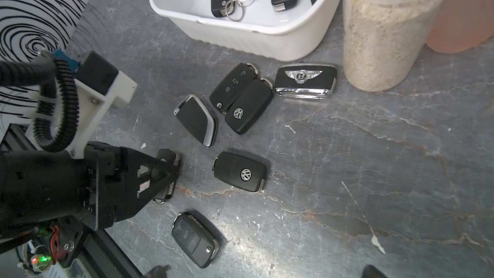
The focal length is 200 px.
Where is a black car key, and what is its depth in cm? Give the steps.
Pixel: (239, 171)
Endpoints: (235, 186), (244, 157)
Span in pixels = √((244 − 235)² + (186 − 157)²) = 30 px
True span ≈ 3.3 cm
Distance from the camera = focal length × true span ÷ span in pixels = 200 × 3.3 ÷ 30 = 22.0 cm
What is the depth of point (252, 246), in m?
0.223
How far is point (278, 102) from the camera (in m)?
0.243
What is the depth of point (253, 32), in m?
0.195
